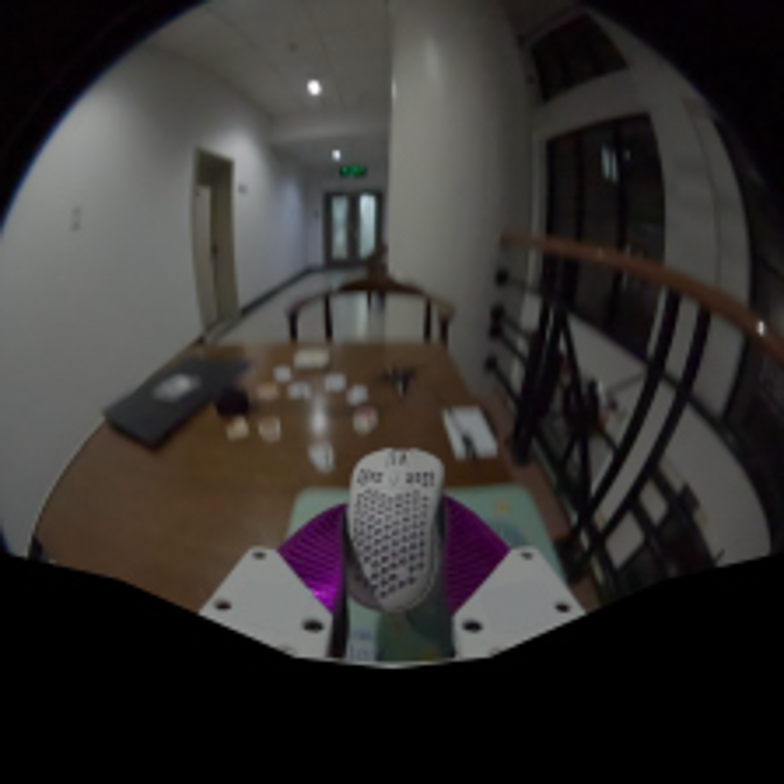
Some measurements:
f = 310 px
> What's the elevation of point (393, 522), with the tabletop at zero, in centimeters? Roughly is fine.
15
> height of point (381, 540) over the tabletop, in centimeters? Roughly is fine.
15
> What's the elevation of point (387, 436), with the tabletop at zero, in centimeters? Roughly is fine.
0
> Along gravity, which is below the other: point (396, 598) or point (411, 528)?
point (396, 598)
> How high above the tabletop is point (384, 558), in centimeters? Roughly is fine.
14
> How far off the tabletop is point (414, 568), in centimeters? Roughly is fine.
14
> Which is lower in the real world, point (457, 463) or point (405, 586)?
point (457, 463)
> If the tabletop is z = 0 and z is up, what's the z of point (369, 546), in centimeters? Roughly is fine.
15
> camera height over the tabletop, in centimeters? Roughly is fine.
27
